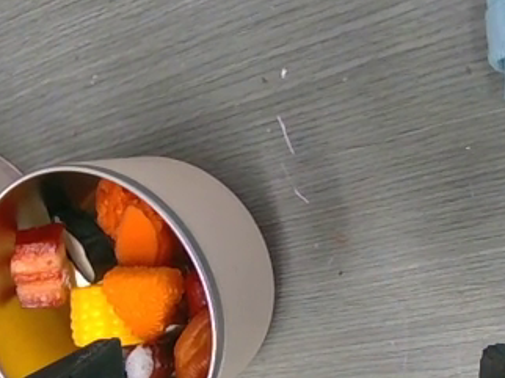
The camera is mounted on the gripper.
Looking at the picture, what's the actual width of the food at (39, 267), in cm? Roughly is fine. ~2 centimetres
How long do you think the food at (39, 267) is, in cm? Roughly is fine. ~3 centimetres
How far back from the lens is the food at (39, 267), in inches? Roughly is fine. ~10 inches
